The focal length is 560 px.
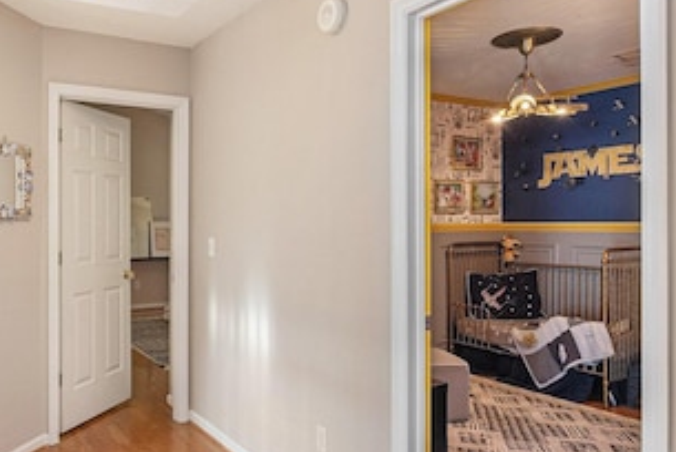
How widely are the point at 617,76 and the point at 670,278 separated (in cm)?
428

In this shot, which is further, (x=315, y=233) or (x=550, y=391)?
(x=550, y=391)

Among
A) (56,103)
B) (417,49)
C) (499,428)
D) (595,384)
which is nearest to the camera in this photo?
(417,49)

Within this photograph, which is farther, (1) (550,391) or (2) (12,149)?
(1) (550,391)

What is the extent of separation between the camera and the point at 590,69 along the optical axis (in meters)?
5.01

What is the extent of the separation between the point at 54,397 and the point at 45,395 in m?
0.05

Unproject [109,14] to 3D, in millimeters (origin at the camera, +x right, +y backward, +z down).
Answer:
(-1286, -2941, -1184)

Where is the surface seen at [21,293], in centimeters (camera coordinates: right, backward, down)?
(-179, -286, 38)

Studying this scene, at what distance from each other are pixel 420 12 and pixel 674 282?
1.22 metres

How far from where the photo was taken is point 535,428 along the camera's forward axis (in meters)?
3.88

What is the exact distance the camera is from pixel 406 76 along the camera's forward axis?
2.17 m

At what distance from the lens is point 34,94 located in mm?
2970

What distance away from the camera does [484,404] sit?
4333 mm

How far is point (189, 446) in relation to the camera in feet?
10.6

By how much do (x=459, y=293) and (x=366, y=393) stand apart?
3.64 metres

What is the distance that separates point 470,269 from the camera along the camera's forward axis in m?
6.02

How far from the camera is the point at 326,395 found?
2.51 meters

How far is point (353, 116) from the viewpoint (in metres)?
2.39

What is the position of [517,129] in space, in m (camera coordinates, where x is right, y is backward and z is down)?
(1.73, -6.22, -0.98)

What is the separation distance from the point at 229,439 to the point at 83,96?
2240 mm

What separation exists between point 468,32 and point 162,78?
1.98 meters

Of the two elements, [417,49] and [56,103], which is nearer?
[417,49]

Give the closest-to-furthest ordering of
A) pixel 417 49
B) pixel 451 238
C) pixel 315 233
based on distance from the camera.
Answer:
pixel 417 49
pixel 315 233
pixel 451 238
